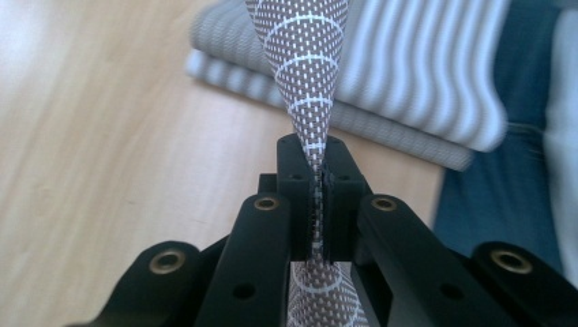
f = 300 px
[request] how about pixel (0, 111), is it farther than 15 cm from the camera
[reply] yep
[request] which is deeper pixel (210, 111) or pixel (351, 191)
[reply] pixel (210, 111)
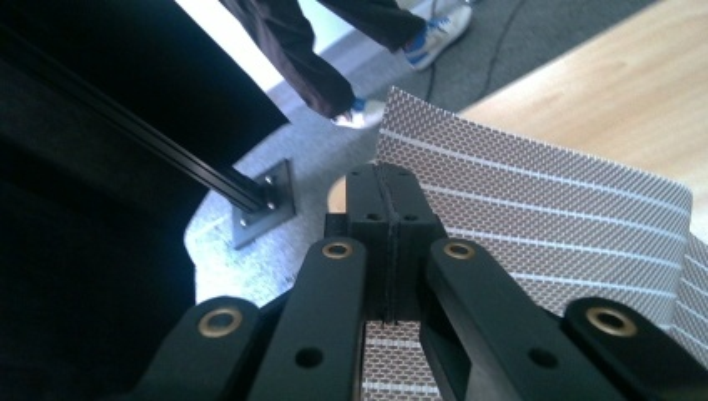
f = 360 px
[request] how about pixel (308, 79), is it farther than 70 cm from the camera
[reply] yep
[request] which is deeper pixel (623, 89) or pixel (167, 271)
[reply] pixel (167, 271)
